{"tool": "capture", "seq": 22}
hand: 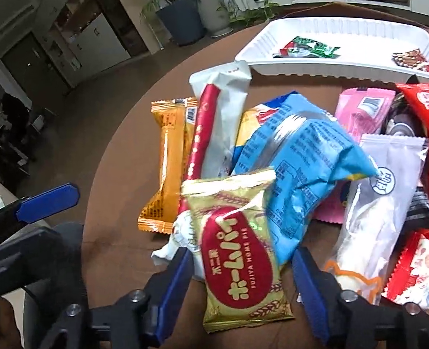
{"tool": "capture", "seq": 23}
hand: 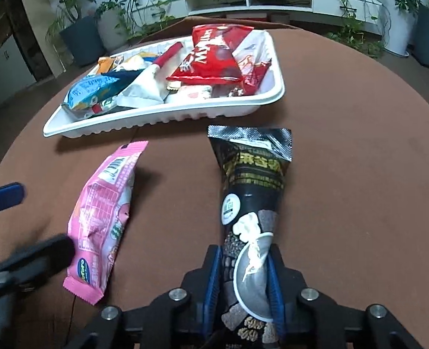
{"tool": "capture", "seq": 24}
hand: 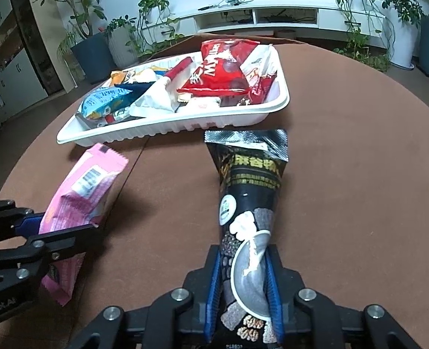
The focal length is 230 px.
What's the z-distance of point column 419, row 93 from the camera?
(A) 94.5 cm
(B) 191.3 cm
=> A
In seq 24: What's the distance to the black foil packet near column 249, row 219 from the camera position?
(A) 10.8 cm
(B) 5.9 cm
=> A
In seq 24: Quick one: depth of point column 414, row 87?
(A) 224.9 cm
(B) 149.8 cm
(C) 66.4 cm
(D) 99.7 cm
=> D
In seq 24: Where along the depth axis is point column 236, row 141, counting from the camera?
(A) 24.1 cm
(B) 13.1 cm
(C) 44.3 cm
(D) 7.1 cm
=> B
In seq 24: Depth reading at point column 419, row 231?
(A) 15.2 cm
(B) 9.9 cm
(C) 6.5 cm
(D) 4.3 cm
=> B
